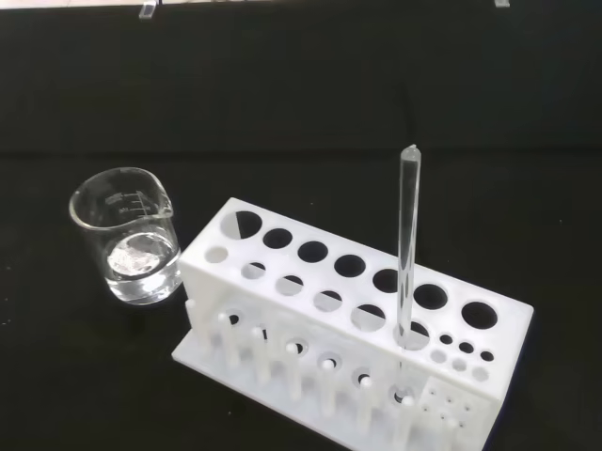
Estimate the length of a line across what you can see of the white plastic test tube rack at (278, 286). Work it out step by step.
True size ≈ 22.4 cm
Edge pixels: (185, 284), (504, 400)
Size in the image = √((504 − 185)² + (400 − 284)²) = 339 px
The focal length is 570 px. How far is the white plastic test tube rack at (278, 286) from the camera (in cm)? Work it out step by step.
Depth = focal length × true size / size in the image = 570 × 22.4 / 339 = 37.7 cm
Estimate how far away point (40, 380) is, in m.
0.437
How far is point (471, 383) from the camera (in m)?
0.324
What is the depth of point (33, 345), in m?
0.458
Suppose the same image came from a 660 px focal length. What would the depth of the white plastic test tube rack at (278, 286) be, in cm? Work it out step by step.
Depth = focal length × true size / size in the image = 660 × 22.4 / 339 = 43.6 cm
